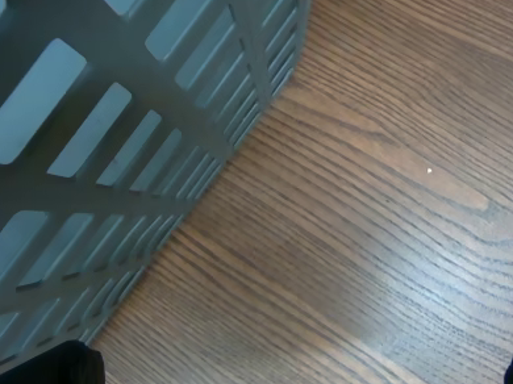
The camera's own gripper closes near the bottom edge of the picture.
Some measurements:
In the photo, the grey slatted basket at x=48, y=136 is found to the left of the gripper.
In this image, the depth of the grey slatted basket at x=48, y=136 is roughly 101 mm.
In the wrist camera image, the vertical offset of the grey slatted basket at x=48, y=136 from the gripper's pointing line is 45 mm up.
